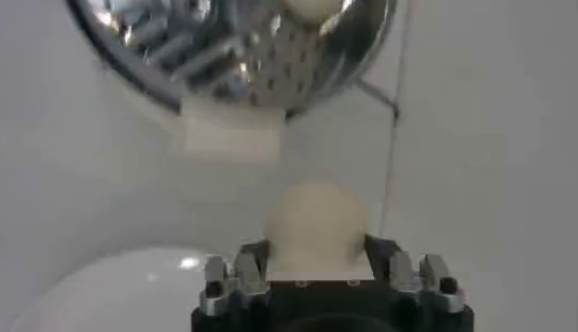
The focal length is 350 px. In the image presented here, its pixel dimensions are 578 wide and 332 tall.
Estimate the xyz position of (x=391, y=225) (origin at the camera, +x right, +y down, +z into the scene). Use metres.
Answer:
(0.167, 0.097, 0.564)

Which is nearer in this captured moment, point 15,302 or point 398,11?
point 15,302

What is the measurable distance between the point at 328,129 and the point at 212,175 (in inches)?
7.47

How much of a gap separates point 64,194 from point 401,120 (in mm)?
497

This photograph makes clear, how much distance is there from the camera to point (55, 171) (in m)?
0.404

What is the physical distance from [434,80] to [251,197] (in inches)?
15.75

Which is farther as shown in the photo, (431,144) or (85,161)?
(431,144)

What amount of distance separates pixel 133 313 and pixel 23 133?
0.238 metres

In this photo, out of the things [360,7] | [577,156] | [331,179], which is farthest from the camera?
[577,156]

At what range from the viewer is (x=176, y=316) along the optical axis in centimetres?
43.5

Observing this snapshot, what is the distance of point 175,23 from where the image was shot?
0.325 metres

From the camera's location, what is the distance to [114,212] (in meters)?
0.422

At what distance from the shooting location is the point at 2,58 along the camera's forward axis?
39.6 centimetres

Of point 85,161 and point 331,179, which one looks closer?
point 85,161

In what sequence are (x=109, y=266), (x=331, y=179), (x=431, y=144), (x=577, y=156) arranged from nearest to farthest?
1. (x=109, y=266)
2. (x=331, y=179)
3. (x=431, y=144)
4. (x=577, y=156)

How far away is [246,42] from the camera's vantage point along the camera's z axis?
35.1 centimetres

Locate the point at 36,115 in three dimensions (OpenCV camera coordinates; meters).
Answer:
(-0.284, -0.056, 0.402)

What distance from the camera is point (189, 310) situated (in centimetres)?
44.1

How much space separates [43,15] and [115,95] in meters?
0.117

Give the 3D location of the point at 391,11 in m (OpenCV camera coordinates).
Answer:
(0.100, -0.150, 0.335)

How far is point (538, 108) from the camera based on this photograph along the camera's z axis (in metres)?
0.730

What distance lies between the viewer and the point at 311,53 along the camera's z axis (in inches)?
14.89

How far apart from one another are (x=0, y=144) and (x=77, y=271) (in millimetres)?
159
